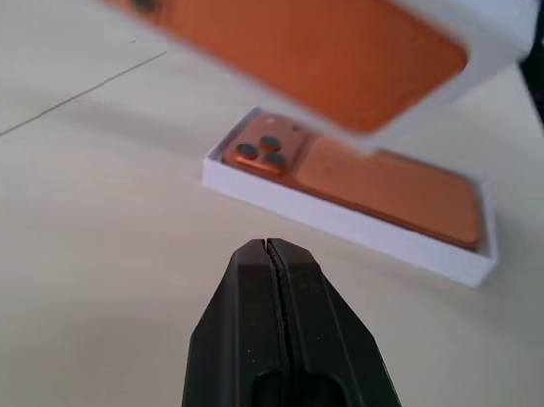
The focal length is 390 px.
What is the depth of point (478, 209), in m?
0.236
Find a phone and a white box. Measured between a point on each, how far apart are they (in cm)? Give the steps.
Phone: pixel (381, 174), depth ≈ 24.7 cm
White box: pixel (466, 267), depth ≈ 20.5 cm
Difference in the image plane ≈ 6.2 cm
Depth difference = 24.7 − 20.5 = 4.2 cm
Distance = √(difference in the image plane² + depth difference²) = √(6.2² + 4.2²) = 7.5 cm
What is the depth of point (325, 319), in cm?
6.6
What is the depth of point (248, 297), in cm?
6.9
